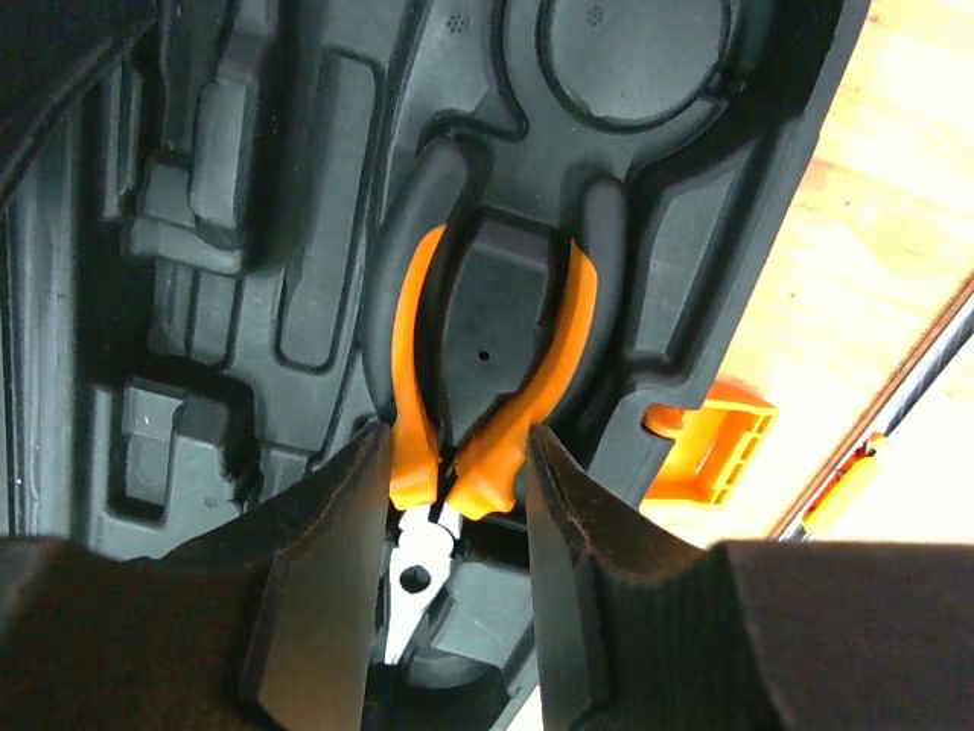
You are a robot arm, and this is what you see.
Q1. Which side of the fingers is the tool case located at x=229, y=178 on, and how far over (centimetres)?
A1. Something like 4.6 cm to the left.

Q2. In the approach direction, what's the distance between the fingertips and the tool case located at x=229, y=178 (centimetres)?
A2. Close to 2.5 cm.

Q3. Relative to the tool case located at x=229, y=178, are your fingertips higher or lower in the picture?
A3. In the picture, the fingertips appear lower than the tool case located at x=229, y=178.

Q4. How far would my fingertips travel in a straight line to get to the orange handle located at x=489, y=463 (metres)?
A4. Close to 0.010 m.

